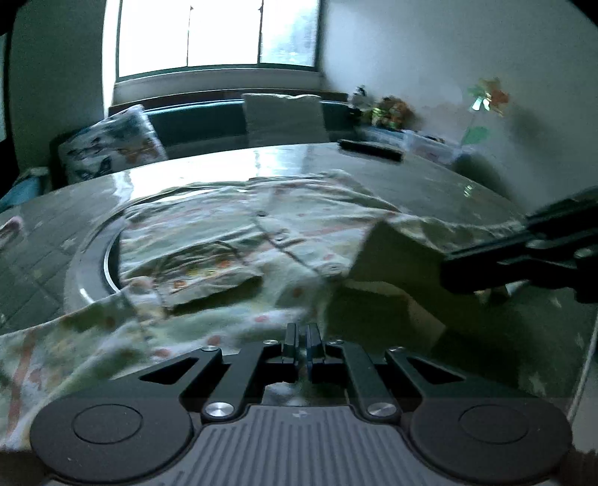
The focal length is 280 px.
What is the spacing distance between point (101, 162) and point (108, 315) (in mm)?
1478

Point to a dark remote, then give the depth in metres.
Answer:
[370,150], 0.636 metres

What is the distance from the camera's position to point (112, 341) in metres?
0.157

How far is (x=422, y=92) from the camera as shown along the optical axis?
161.8cm

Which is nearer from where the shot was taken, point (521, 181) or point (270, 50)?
point (521, 181)

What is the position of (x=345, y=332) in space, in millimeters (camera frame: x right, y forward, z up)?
(29, 181, -47)

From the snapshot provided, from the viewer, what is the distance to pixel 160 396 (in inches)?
2.38

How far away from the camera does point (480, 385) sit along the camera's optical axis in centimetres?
6.2

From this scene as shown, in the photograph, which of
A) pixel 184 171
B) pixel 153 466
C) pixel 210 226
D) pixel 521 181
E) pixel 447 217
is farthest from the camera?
pixel 521 181

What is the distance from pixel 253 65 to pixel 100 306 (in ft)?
9.490

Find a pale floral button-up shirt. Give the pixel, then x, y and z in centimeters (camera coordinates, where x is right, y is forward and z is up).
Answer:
(232,239), at (-7.0, 27.4, 2.2)

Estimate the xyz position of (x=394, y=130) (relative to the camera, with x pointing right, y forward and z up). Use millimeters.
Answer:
(690, 1820, 974)

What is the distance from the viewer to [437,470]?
3.9cm

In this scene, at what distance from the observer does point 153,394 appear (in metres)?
0.061

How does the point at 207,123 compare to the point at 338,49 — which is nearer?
the point at 207,123

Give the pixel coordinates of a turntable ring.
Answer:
(93, 262)

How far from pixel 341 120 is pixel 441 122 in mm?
815

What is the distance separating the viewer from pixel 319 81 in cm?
254.0

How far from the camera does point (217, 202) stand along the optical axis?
35.1 cm

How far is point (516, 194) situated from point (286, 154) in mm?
1474
